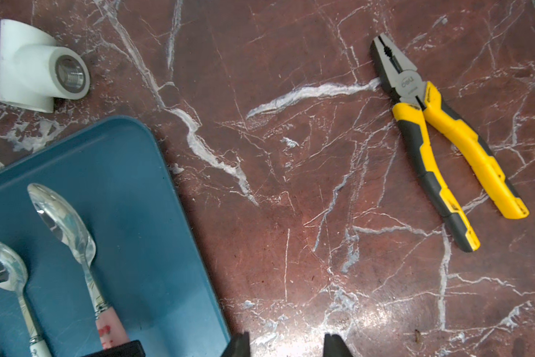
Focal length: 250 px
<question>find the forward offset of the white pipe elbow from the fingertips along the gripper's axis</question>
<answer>0.159 metres</answer>
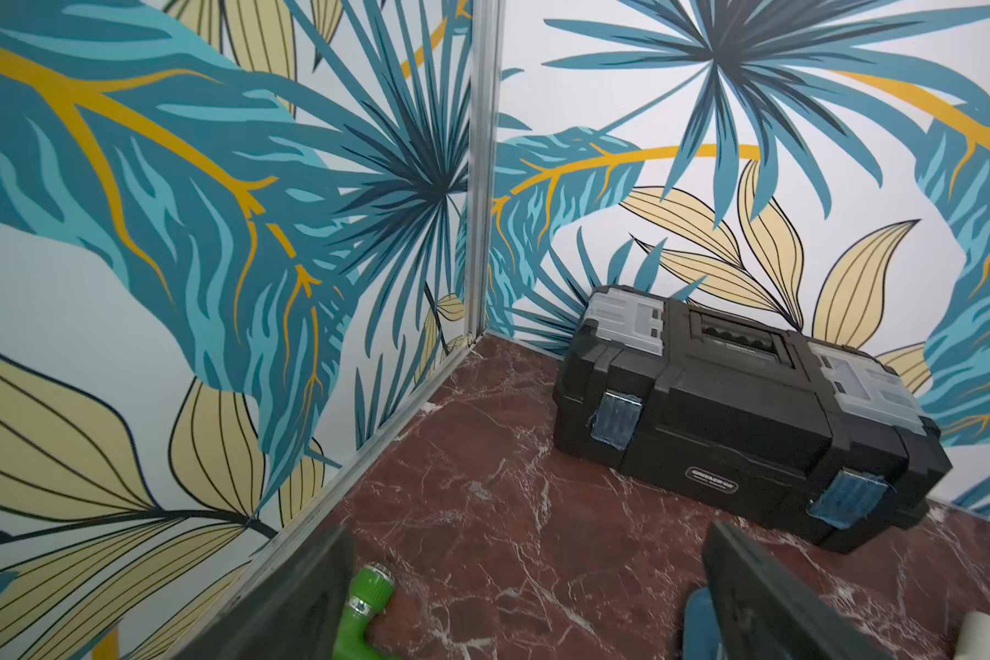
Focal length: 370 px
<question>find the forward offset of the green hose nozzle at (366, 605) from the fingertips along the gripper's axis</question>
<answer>0.131 metres</answer>
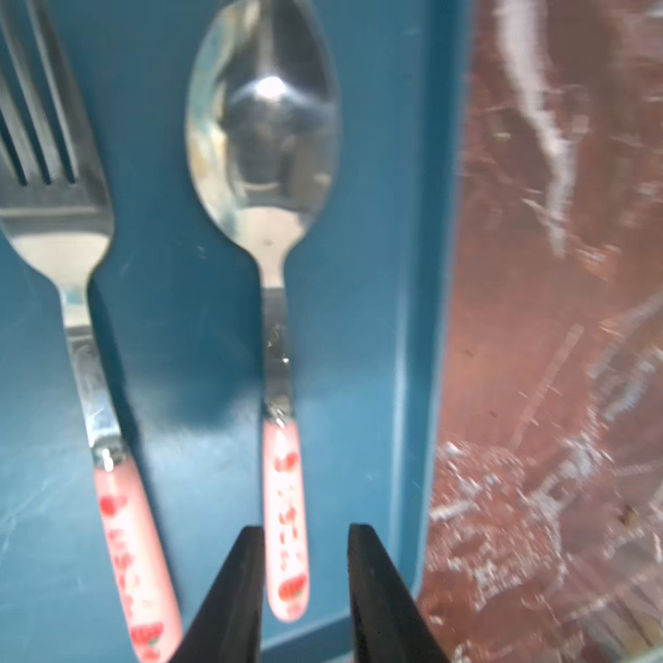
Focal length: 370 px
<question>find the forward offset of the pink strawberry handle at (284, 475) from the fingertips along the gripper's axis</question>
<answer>0.023 metres</answer>
